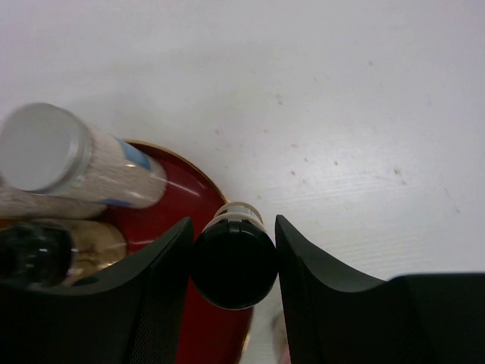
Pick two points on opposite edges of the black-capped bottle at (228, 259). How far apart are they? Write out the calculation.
Actual size ≈ 3.9 cm
Edge pixels: (192, 276), (271, 240)
Size in the image = √((271 − 192)² + (276 − 240)²) = 87 px
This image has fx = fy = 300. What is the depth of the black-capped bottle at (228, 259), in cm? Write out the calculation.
Depth = focal length × actual size ÷ size in the image = 300 × 3.9 ÷ 87 = 13.4 cm
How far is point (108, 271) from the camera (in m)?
0.084
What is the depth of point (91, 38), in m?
0.372
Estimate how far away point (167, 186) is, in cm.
32.8
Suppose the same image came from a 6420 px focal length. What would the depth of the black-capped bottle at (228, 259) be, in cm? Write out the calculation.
Depth = focal length × actual size ÷ size in the image = 6420 × 3.9 ÷ 87 = 287.8 cm
